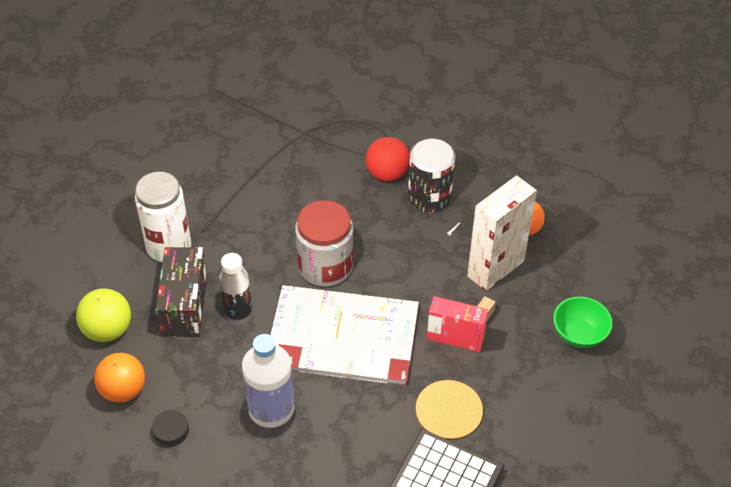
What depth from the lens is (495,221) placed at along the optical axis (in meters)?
1.73

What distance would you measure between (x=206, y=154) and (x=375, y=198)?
0.31m

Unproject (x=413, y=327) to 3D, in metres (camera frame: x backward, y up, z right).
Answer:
(-1.799, -0.130, 0.073)

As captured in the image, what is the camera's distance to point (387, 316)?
5.947 feet

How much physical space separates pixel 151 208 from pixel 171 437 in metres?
0.35

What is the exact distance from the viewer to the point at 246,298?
5.822ft

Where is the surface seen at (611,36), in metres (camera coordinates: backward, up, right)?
(-2.244, 0.398, 0.473)

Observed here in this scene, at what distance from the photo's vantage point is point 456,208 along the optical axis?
6.458 feet

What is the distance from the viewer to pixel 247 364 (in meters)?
1.62

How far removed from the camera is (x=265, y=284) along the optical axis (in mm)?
1866

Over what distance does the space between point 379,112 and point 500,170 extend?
25.3cm

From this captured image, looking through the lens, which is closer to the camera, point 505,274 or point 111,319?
point 111,319

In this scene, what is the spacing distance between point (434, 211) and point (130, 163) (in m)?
0.54

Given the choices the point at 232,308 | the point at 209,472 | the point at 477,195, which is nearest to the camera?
the point at 209,472

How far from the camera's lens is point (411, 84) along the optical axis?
2158mm

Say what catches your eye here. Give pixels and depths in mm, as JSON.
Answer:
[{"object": "jar", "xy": [324, 243], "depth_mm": 1777}, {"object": "bowl", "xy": [582, 322], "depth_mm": 1818}]

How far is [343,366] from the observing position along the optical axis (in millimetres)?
1754

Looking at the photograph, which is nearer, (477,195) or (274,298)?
(274,298)
